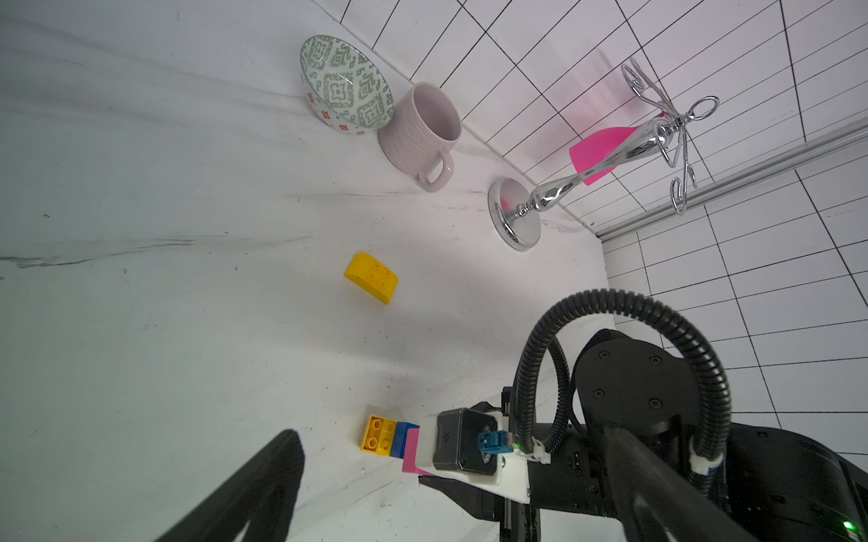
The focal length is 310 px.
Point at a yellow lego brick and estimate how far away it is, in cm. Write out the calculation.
Pixel: (369, 273)
Edge pixels: (351, 261), (394, 291)
Size in pixels = √((394 − 351)² + (291 − 261)²) = 52 px
Actual size ≈ 6.2 cm
Depth = focal length × actual size ÷ size in pixels = 310 × 6.2 ÷ 52 = 37.0 cm
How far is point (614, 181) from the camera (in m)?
0.740
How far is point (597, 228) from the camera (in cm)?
90.1
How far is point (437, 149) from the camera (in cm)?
42.9
